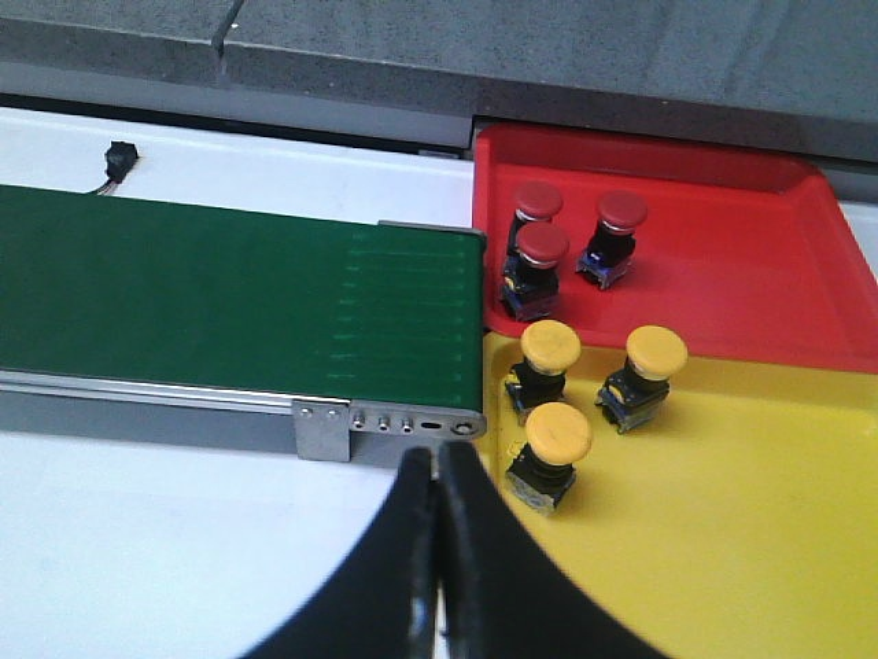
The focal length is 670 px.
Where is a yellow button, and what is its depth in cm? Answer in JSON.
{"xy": [556, 426], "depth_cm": 38.4}
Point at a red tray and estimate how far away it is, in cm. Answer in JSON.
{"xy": [751, 267], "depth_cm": 58.8}
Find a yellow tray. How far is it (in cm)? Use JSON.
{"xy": [718, 525], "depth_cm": 43.3}
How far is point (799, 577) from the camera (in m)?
0.41
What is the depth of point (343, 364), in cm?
40.5
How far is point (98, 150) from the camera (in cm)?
61.1
